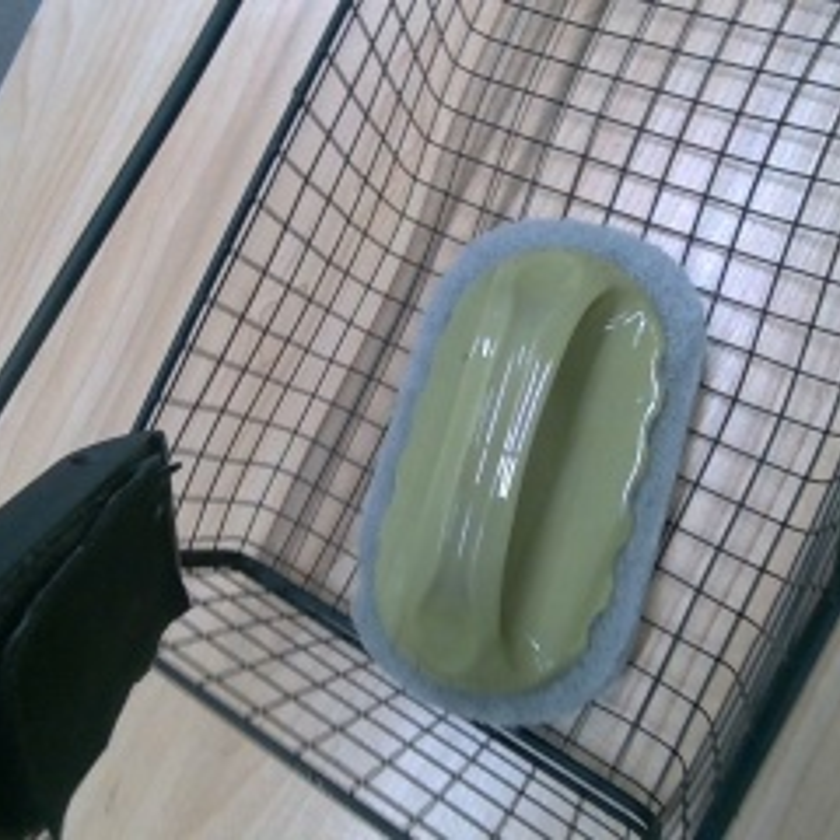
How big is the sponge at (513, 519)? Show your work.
Actual size ~ 13.2 cm
Edges: (457, 711), (600, 227)
Size in the image = sqrt((600 - 457)**2 + (711 - 227)**2) = 505 px
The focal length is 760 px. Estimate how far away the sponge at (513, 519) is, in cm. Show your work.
Distance = focal length * actual size / size in the image = 760 * 13.2 / 505 = 19.9 cm
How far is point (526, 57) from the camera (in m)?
0.246
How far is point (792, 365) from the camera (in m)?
0.206
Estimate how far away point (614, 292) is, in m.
0.193
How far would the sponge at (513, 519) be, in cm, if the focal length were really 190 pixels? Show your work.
Distance = focal length * actual size / size in the image = 190 * 13.2 / 505 = 5.0 cm
